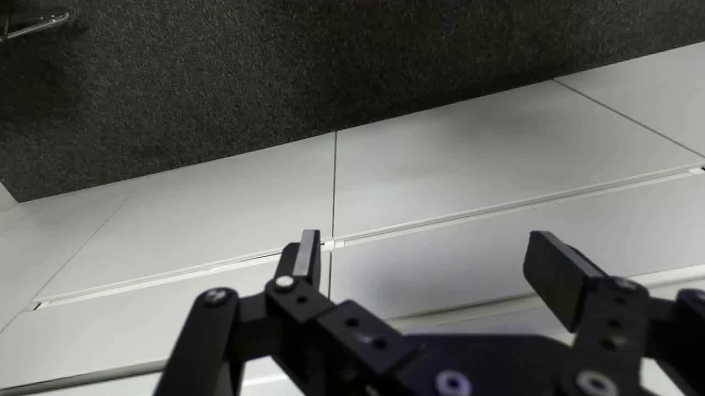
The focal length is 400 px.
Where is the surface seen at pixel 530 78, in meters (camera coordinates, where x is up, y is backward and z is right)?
(0.312, -1.039, 0.452)

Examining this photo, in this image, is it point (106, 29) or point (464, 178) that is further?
point (106, 29)

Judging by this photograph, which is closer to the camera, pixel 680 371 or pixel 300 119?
pixel 680 371

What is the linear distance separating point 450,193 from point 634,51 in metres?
0.714

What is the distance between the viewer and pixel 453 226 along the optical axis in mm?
602

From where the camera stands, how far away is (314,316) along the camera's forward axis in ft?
0.328

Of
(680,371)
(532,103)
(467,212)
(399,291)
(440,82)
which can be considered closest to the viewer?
(680,371)

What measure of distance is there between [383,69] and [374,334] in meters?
1.020

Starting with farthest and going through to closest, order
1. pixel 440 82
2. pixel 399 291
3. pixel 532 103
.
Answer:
1. pixel 440 82
2. pixel 532 103
3. pixel 399 291

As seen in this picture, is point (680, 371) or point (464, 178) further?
point (464, 178)

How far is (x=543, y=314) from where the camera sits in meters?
0.441

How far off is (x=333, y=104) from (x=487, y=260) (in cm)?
69.2

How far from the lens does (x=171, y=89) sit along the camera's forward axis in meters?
1.070

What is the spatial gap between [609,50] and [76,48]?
1.329m

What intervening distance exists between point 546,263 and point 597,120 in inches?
29.66

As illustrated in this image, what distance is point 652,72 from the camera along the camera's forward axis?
90.5 centimetres

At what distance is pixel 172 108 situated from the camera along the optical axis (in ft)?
3.595

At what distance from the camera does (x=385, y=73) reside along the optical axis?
3.432ft

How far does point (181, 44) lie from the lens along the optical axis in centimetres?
101.3

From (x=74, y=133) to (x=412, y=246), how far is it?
1061 mm

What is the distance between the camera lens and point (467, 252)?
55.1 cm

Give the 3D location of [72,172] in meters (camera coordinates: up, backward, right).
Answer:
(0.082, -1.202, -0.838)

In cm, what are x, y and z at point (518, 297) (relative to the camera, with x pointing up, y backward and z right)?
(-11.3, -46.7, 18.9)
